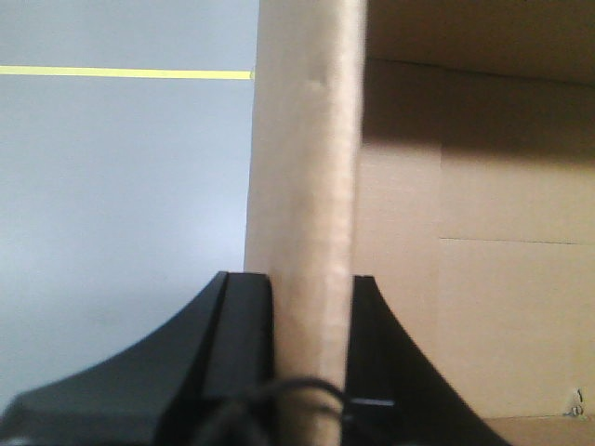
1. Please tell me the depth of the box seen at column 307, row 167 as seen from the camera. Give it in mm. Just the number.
90
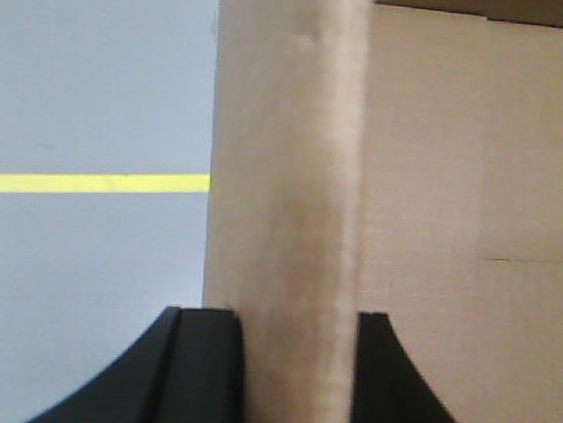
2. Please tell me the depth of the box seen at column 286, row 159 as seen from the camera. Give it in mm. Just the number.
87
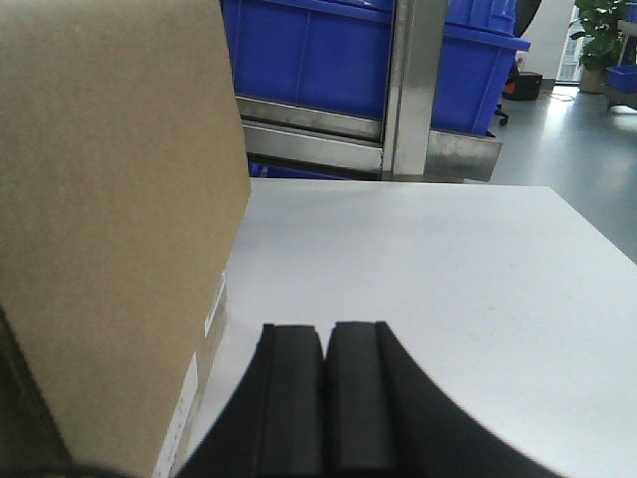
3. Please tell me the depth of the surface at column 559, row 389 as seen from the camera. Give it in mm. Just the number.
379
